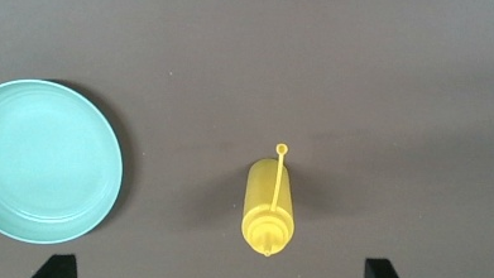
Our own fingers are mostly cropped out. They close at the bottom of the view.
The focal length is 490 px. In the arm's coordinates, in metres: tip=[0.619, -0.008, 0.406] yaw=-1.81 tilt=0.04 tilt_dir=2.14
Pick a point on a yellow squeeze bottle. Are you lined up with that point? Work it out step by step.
Yellow squeeze bottle: at (269, 207)
Going straight down, the gripper lands at: (254, 91)
Error right in the image ≈ 0.017 m
Error up in the image ≈ -0.081 m
Image right, in the arm's axes = (cos(yaw), sin(yaw)) = (cos(-1.81), sin(-1.81)) = (-0.237, -0.972)
Image up, in the arm's axes = (-sin(yaw), cos(yaw)) = (0.972, -0.237)
Move = error right × image right + error up × image up = 0.017 × (-0.237, -0.972) + (-0.081) × (0.972, -0.237) = (-0.083, 0.003) m
New position = tip + move = (0.619, -0.008) + (-0.083, 0.003) = (0.536, -0.005) m
Distance to move = √((-0.083)² + 0.003²) = 0.083 m
Lined up (within 0.02 m)? 0.083 ≥ 0.02, so no
